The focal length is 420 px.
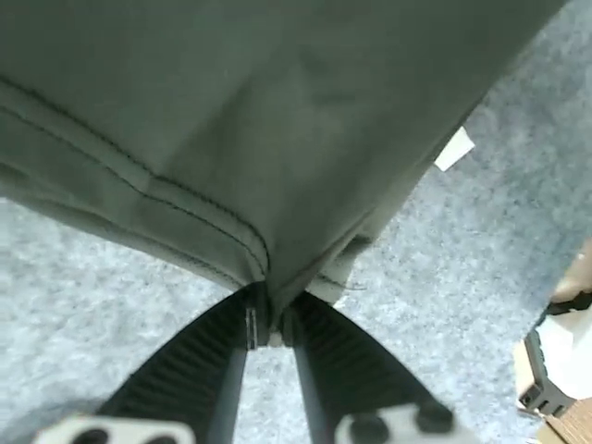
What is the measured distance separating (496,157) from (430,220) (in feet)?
0.108

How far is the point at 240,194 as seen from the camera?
0.130m

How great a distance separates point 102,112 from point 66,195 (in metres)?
0.025

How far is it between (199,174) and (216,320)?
0.043 metres

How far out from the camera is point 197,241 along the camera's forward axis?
0.130 m

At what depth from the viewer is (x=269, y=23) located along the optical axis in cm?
11.1

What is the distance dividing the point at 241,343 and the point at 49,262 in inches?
2.65

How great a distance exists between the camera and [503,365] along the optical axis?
0.707 feet

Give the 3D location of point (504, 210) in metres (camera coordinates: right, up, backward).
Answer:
(0.085, 0.005, -0.169)

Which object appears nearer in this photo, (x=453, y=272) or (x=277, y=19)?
(x=277, y=19)

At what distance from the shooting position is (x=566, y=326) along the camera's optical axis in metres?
0.207

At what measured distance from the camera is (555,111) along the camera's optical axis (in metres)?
0.153

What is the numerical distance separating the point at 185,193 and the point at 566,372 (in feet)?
0.711

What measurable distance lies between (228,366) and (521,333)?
169 millimetres

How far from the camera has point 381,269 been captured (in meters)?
0.165

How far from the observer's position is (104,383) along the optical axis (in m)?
0.155

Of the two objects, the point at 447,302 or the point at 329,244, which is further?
the point at 447,302

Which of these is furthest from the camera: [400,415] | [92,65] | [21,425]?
[21,425]

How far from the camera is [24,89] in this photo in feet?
0.352

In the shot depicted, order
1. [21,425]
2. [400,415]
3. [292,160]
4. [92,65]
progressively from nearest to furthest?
1. [400,415]
2. [92,65]
3. [292,160]
4. [21,425]

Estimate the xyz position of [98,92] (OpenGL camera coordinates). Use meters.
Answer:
(-0.050, 0.033, -0.106)

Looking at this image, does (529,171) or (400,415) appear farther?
(529,171)

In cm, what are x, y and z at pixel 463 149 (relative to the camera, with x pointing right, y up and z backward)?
(6.1, 2.6, -15.0)
